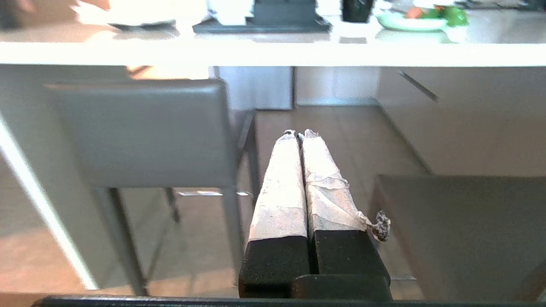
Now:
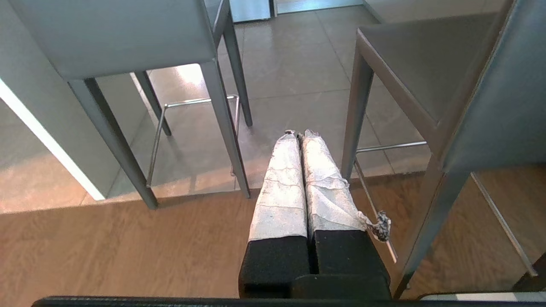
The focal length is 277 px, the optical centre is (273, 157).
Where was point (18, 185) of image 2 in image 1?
[14, 258]
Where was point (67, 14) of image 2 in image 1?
[107, 139]
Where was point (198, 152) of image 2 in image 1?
[203, 246]
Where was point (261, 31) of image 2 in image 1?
[281, 121]
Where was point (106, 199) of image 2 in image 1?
[97, 290]
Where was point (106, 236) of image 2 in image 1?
out of view
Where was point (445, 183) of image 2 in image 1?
out of view
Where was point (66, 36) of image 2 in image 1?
[100, 155]
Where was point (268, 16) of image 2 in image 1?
[289, 107]
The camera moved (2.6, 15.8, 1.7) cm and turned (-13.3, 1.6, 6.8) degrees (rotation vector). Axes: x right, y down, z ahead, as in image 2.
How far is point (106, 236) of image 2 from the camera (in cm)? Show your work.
In image 1: out of view, so can't triangulate
Estimated depth ≈ 95.4 cm
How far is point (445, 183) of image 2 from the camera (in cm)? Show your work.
In image 1: out of view, so can't triangulate
Estimated depth ≈ 37.7 cm
